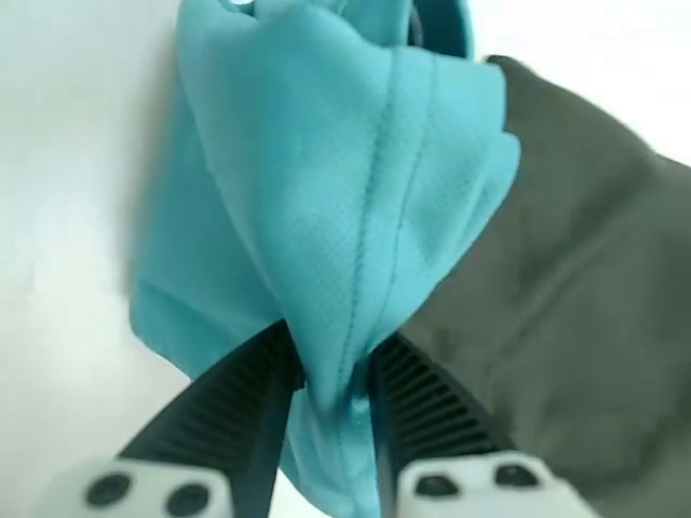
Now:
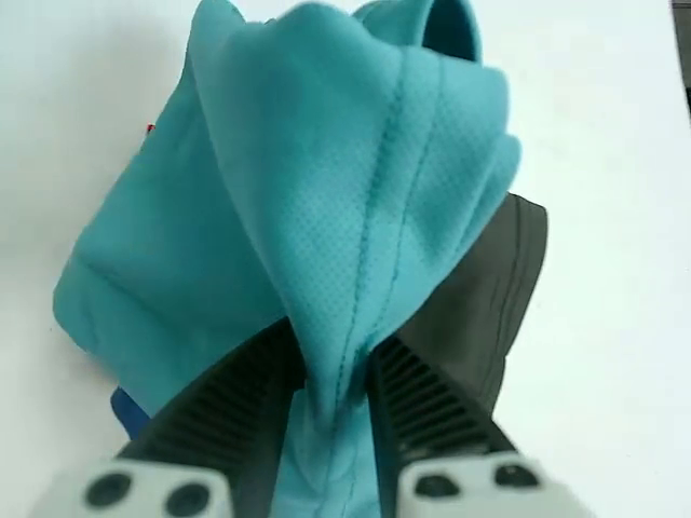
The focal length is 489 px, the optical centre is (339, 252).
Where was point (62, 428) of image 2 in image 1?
hidden
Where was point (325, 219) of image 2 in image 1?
moved
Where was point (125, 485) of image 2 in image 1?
on the gripper
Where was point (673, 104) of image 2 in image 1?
out of view
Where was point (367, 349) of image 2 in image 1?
moved
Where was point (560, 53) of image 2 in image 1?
out of view
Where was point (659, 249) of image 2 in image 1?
out of view
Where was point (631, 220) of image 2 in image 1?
out of view
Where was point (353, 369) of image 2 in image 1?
moved
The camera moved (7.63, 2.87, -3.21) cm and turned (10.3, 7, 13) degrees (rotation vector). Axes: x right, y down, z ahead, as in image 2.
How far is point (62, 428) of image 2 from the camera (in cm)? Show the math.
In image 1: hidden, so can't triangulate
Depth: about 25.4 cm
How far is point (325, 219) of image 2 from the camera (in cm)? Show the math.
In image 1: it moved, so can't triangulate
Depth: about 9.8 cm
